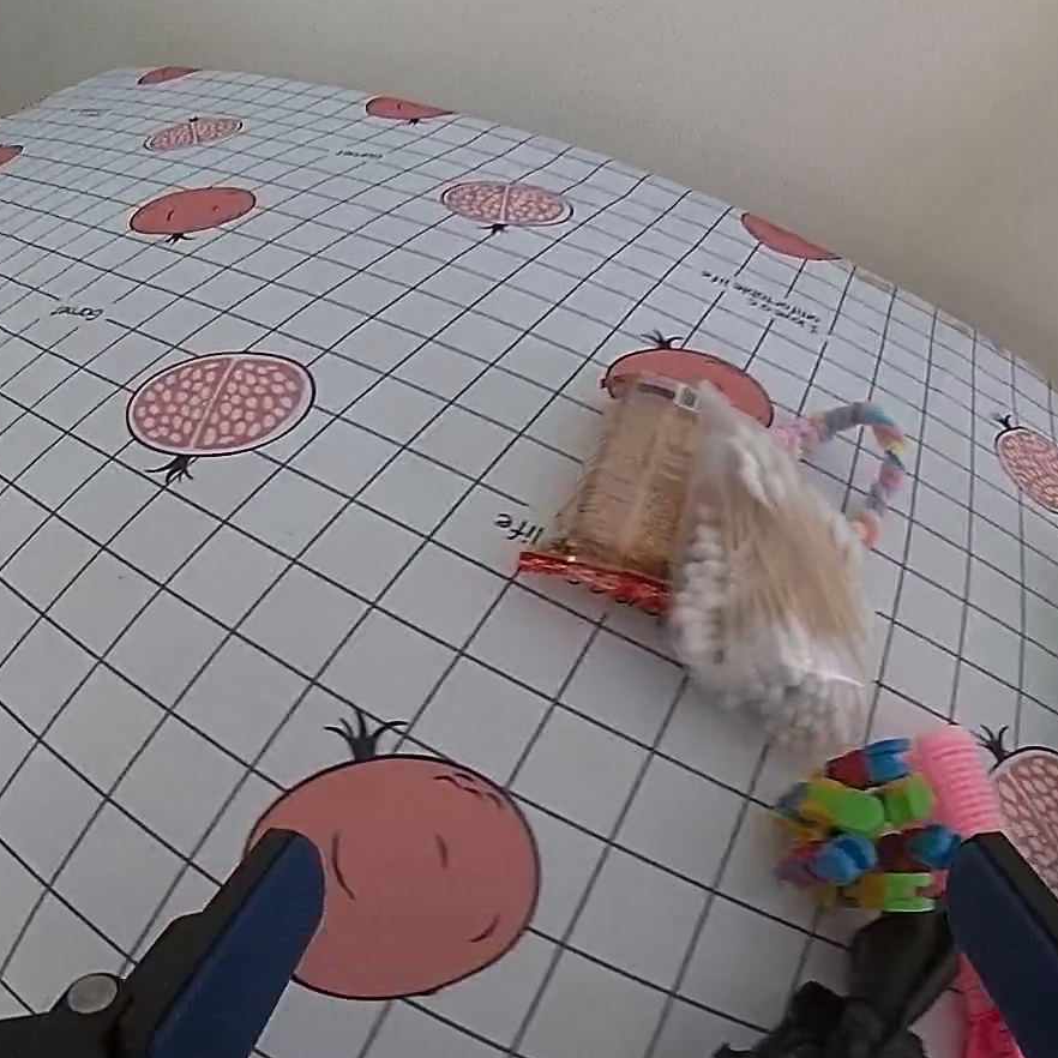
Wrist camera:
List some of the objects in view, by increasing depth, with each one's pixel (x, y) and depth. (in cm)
- colorful puzzle toy: [866, 833]; 15.9 cm
- cotton swab bag: [770, 613]; 19.0 cm
- pink plastic comb: [950, 758]; 19.2 cm

